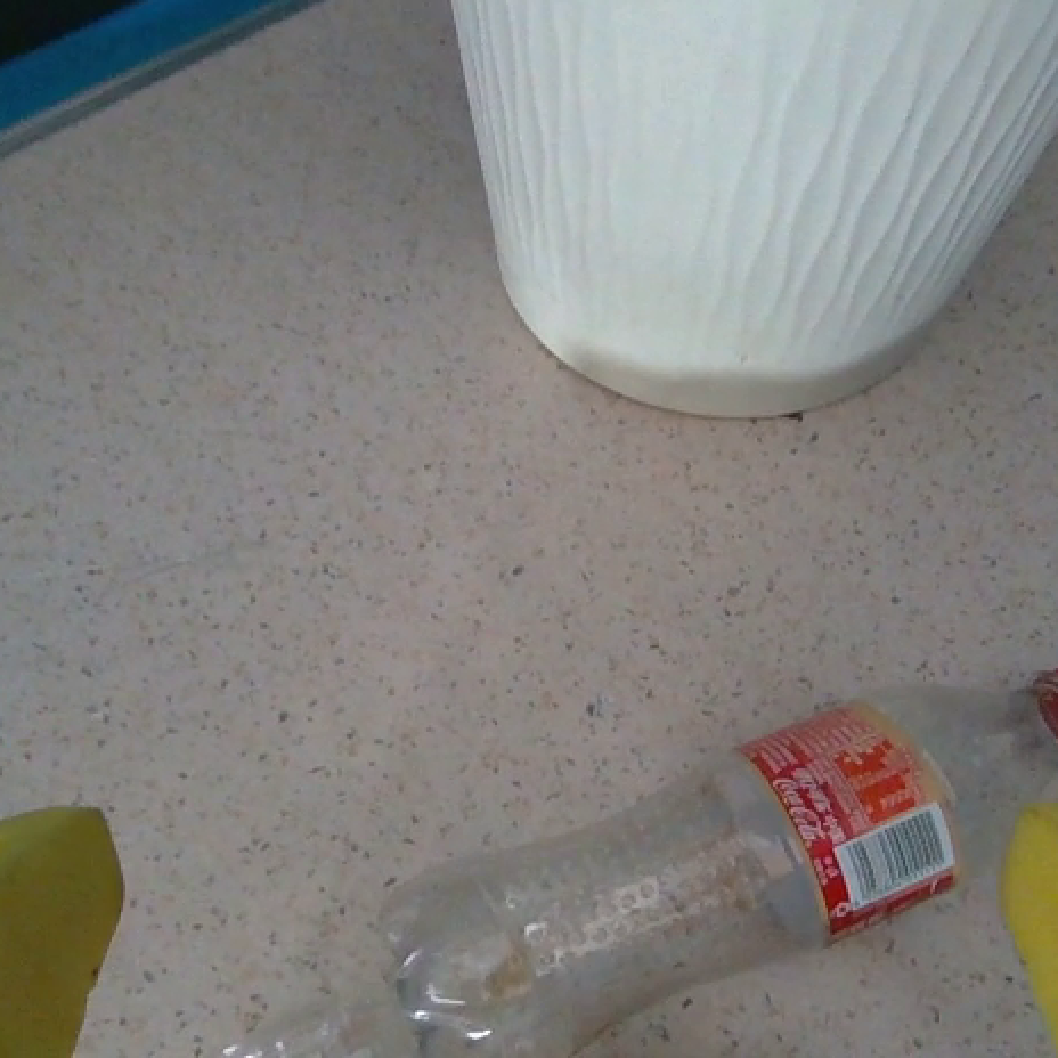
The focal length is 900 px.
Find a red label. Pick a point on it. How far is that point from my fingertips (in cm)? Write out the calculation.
Where the fingertips would meet: at (557, 851), depth ≈ 9.3 cm
Red label: at (851, 785), depth ≈ 25.3 cm
Forward = object depth - fingertip depth = 25.3 - 9.3 = 16.0 cm
Right of the fingertips ≈ 8.6 cm
Down from the fingertips ≈ 4.1 cm
Distance = sqrt(forward^2 + right^2 + down^2) = sqrt(16.0^2 + 8.6^2 + 4.1^2) = 18.6 cm
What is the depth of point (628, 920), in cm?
25.3
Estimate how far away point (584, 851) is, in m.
0.267
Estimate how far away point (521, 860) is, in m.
0.262
